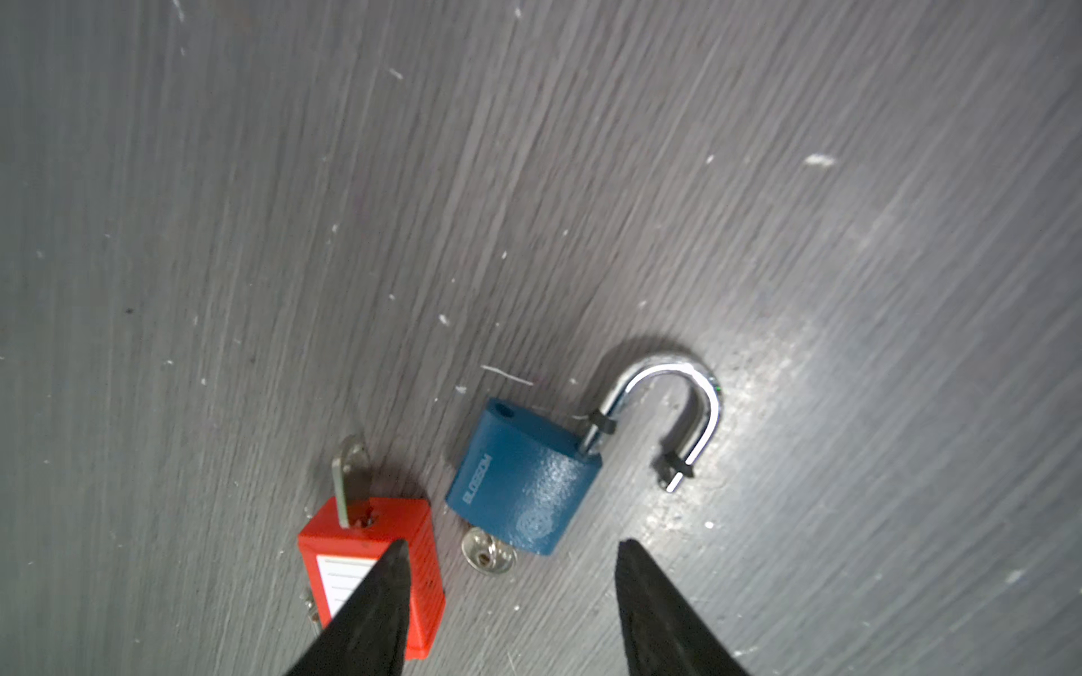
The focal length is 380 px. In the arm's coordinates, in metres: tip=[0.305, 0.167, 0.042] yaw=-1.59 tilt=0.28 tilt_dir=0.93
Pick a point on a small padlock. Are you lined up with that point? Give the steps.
Small padlock: pixel (527, 470)
Where the gripper would land: (526, 507)
Gap right in the picture ~ 0.000 m
Gap up in the picture ~ 0.011 m
Picture right, in the arm's axes = (cos(yaw), sin(yaw)) = (cos(-1.59), sin(-1.59)) = (-0.019, -1.000)
Picture up, in the arm's axes = (-sin(yaw), cos(yaw)) = (1.000, -0.019)
Move = gap right * picture right + gap up * picture up = 0.000 * (-0.019, -1.000) + 0.011 * (1.000, -0.019) = (0.011, 0.000) m
Goal = tip + move = (0.305, 0.167) + (0.011, 0.000) = (0.316, 0.167) m
Distance to move = sqrt(0.011**2 + 0.000**2) = 0.011 m
Lined up (within 0.02 m)? 0.011 < 0.02, so yes
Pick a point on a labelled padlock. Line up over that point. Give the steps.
Labelled padlock: pixel (355, 526)
Where the gripper would land: (526, 507)
Gap right in the picture ~ -0.055 m
Gap up in the picture ~ -0.014 m
Picture right, in the arm's axes = (cos(yaw), sin(yaw)) = (cos(-1.59), sin(-1.59)) = (-0.019, -1.000)
Picture up, in the arm's axes = (-sin(yaw), cos(yaw)) = (1.000, -0.019)
Move = gap right * picture right + gap up * picture up = -0.055 * (-0.019, -1.000) + (-0.014) * (1.000, -0.019) = (-0.013, 0.055) m
Goal = tip + move = (0.305, 0.167) + (-0.013, 0.055) = (0.292, 0.222) m
Distance to move = sqrt((-0.013)**2 + 0.055**2) = 0.057 m
Lined up before moving (within 0.02 m)? 0.057 >= 0.02, so no
